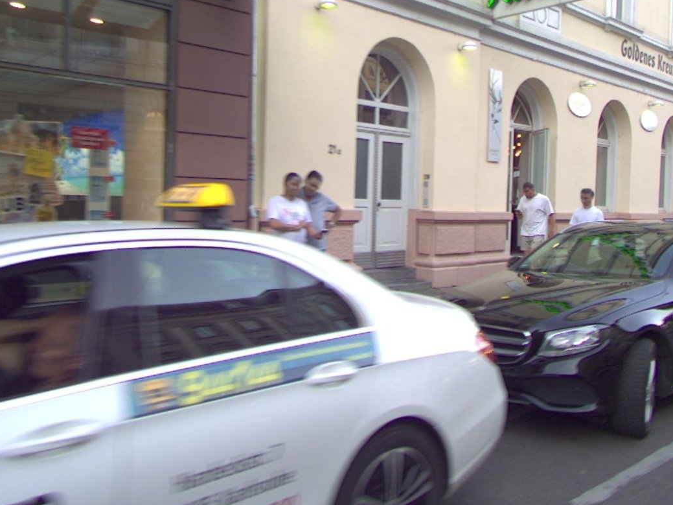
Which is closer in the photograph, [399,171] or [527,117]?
[399,171]

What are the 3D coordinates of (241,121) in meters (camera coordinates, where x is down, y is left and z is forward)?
(-1.51, 1.14, 7.61)

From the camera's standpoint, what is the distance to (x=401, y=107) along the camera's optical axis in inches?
413

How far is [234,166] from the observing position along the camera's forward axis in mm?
7576

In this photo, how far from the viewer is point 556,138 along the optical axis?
1332 centimetres

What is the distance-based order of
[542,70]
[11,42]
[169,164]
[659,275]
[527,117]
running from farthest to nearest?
[527,117] > [542,70] > [11,42] > [169,164] > [659,275]

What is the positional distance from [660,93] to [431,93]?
899 cm

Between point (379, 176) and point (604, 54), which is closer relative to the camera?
point (379, 176)

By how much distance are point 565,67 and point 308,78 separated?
7.05 m

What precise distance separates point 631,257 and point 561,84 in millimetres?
6728

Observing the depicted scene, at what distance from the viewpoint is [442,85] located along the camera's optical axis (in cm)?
1044

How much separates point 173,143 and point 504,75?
7061 millimetres

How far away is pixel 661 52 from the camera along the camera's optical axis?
1626cm

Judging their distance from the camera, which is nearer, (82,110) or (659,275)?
(659,275)

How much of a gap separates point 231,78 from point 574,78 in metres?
8.80

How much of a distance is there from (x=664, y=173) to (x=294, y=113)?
40.7ft

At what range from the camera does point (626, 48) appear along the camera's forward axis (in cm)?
1508

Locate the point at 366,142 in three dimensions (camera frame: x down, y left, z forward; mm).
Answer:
(-1649, -453, 9992)

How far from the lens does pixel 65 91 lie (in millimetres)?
11485

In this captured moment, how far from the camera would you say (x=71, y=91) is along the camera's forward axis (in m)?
11.2

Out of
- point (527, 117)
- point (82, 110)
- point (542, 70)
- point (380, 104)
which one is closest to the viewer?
point (380, 104)

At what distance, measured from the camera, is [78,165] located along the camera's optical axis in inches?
422

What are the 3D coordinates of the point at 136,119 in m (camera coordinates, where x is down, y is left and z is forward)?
(-1.55, 2.43, 7.60)
